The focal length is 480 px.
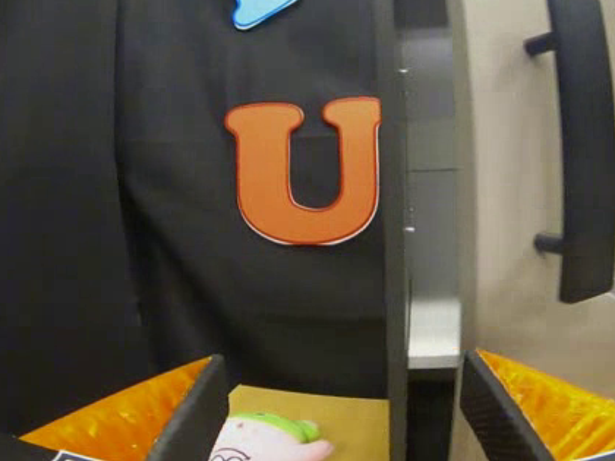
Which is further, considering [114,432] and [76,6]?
[76,6]

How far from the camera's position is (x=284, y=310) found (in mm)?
835

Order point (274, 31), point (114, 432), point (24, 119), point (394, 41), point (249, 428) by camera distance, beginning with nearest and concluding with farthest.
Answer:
point (114, 432)
point (394, 41)
point (249, 428)
point (24, 119)
point (274, 31)

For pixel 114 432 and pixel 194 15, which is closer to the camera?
pixel 114 432

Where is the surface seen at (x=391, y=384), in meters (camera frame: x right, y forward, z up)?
(0.065, 0.363, -0.145)

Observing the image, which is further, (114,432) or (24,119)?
(24,119)

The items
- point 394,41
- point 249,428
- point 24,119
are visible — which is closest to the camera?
point 394,41

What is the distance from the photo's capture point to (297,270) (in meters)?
0.820

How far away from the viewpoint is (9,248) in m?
0.704

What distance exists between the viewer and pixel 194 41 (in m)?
0.834

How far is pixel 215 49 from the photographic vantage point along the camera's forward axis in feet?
2.721

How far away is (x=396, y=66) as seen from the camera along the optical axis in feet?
1.032

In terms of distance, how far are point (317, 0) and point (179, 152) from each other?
0.418 metres

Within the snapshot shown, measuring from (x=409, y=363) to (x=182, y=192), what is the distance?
625 millimetres

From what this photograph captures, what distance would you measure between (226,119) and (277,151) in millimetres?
126

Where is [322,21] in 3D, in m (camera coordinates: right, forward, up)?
(0.022, 0.773, 0.430)

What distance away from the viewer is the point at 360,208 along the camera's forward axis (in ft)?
2.522

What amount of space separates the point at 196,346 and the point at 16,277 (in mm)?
394

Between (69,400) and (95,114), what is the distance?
639 millimetres

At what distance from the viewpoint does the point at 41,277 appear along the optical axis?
0.754 metres

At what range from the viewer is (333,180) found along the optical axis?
2.564 ft

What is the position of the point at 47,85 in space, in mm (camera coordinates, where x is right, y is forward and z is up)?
(-482, 721, 274)

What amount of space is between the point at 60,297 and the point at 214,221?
1.123 ft
